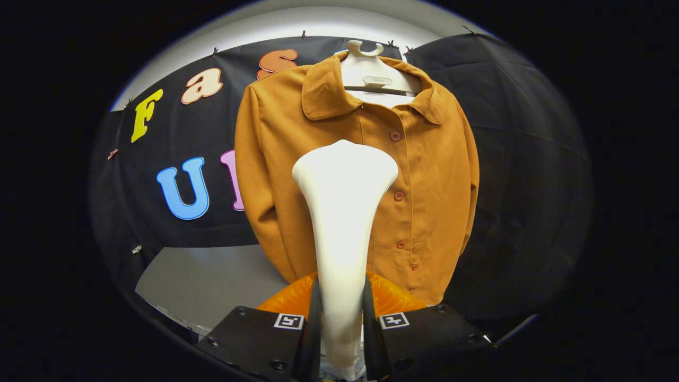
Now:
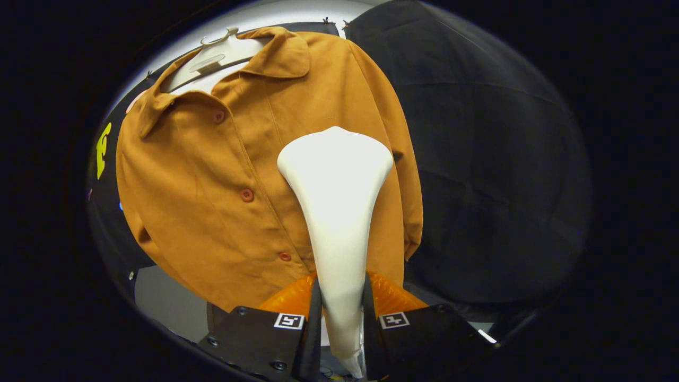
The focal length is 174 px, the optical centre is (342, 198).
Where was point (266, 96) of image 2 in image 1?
[421, 132]
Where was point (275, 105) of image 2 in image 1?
[424, 140]
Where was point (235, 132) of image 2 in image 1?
[405, 152]
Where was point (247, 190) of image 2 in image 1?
[399, 192]
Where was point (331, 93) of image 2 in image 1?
[451, 141]
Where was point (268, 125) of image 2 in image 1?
[419, 152]
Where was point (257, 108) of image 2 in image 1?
[415, 139]
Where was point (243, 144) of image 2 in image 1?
[408, 161]
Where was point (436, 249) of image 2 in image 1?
[462, 268]
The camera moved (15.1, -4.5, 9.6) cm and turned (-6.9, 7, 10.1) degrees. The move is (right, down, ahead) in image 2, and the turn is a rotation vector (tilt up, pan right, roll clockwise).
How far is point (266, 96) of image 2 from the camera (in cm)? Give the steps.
Same point in image 1: (421, 132)
Lens distortion: too large to triangulate
Depth by eye: about 13.6 cm
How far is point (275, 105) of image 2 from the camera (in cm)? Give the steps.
Same point in image 1: (424, 140)
Lens distortion: too large to triangulate
Depth by eye: about 14.5 cm
